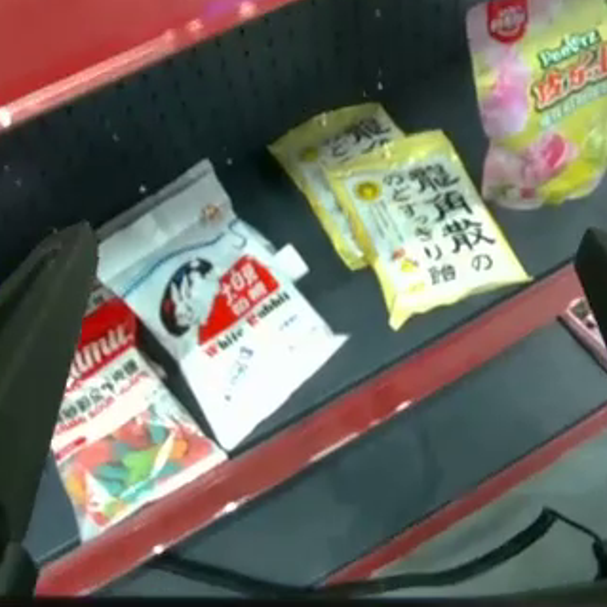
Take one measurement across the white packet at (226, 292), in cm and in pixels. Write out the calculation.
Actual size ≈ 12.0 cm
Edge pixels: (161, 343), (273, 257)
Size in the image = √((273 − 161)² + (343 − 257)²) = 141 px
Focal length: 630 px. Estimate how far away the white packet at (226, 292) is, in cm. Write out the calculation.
Distance from the camera = focal length × actual size / size in the image = 630 × 12.0 / 141 = 53.6 cm
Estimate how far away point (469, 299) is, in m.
0.548
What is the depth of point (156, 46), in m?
0.190
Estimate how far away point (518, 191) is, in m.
0.584
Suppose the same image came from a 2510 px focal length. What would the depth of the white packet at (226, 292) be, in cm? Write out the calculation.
Distance from the camera = focal length × actual size / size in the image = 2510 × 12.0 / 141 = 213.6 cm
